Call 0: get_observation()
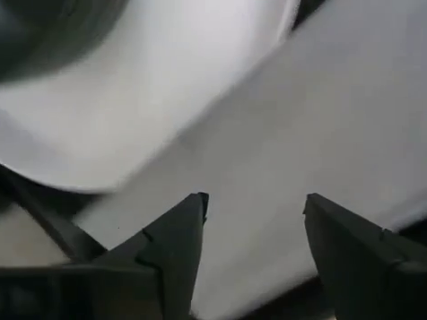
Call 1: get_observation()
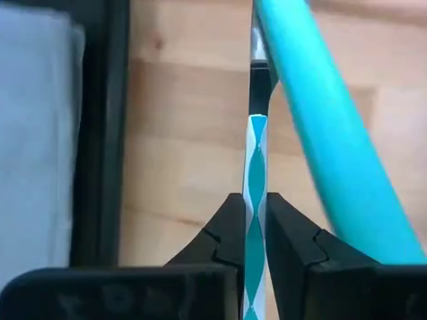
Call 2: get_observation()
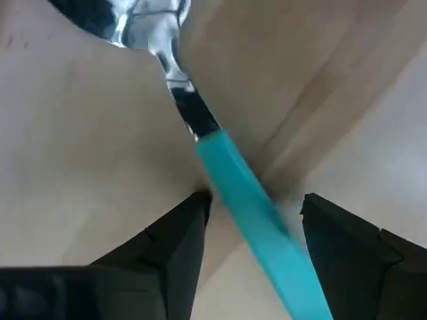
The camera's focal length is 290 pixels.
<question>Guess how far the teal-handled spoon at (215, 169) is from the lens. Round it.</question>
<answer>10 cm</answer>
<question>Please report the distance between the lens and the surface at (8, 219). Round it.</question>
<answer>12 cm</answer>
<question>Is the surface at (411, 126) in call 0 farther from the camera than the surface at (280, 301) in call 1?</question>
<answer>yes</answer>
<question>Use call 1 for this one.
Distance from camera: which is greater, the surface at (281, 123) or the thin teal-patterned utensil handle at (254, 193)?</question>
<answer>the surface at (281, 123)</answer>
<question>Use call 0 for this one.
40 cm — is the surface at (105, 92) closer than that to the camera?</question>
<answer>yes</answer>
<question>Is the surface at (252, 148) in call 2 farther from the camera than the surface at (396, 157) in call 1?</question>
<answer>no</answer>
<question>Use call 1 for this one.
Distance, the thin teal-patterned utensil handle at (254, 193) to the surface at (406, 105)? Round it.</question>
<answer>12 cm</answer>
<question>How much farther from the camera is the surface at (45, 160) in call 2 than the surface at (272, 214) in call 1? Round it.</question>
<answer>2 cm</answer>
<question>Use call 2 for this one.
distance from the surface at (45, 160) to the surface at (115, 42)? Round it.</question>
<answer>5 cm</answer>
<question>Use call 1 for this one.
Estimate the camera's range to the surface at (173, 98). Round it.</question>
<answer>17 cm</answer>
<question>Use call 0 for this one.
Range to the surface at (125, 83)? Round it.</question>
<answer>18 cm</answer>
